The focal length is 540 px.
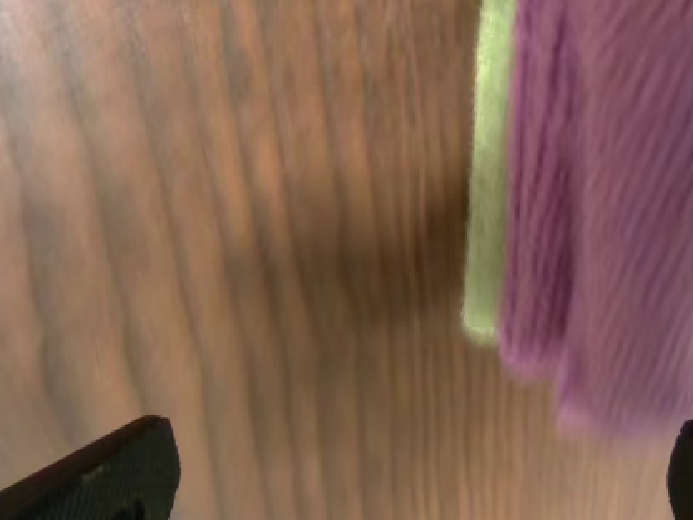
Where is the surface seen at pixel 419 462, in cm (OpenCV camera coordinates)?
(2.7, 7.3, 19.4)

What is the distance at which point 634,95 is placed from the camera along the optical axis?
0.332 ft

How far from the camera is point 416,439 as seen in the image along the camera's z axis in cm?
18.9

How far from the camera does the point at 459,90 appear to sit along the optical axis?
0.463 ft

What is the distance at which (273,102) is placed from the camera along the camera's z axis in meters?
0.131

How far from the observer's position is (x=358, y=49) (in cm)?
13.1

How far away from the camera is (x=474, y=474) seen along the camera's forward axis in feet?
0.674

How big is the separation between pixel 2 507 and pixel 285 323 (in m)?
0.092

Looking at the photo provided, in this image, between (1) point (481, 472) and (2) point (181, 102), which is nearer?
(2) point (181, 102)

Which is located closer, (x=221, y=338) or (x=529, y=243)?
(x=529, y=243)

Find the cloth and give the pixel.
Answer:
(680, 173)

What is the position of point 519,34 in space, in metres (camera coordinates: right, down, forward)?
(0.039, -0.051, 0.118)

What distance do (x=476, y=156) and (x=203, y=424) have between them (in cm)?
11.0

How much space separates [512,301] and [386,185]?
0.153 ft

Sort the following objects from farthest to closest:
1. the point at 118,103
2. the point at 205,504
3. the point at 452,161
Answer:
the point at 205,504
the point at 452,161
the point at 118,103

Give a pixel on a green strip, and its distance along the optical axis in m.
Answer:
(492, 155), 0.141 m

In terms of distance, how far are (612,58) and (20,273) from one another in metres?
0.138

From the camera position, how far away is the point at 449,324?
0.564 ft

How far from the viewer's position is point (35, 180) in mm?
126
